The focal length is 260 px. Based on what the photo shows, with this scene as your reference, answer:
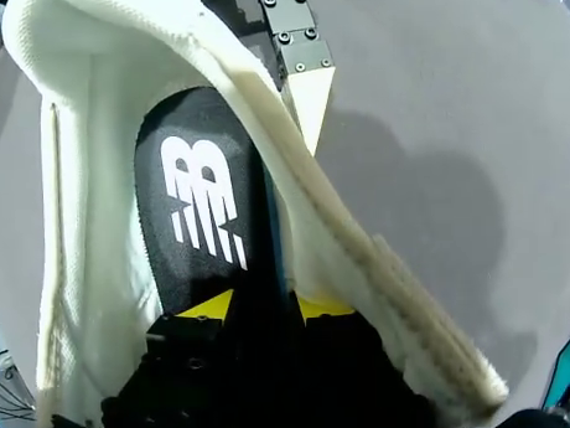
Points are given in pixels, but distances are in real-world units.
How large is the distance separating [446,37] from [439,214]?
12.9 cm

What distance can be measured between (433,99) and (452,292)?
0.386 feet

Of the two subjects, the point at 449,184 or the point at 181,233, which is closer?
the point at 181,233

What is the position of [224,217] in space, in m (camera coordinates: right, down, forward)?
(-0.026, 0.002, 0.112)

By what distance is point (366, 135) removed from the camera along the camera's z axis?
0.445 ft

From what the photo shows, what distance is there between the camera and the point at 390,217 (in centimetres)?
13.5

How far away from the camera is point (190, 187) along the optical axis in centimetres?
10.9

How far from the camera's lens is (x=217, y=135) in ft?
0.359

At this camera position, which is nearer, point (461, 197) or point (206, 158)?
point (206, 158)

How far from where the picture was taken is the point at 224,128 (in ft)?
0.359

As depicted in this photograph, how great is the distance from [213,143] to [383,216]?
9.4 centimetres

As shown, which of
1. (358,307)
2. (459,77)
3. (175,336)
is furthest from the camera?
(459,77)

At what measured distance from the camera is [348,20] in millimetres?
136

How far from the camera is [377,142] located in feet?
0.444

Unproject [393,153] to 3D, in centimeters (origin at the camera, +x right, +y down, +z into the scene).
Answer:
(6.1, -3.3, 13.5)

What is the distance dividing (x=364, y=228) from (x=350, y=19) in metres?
0.136

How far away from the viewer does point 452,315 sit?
13.3cm
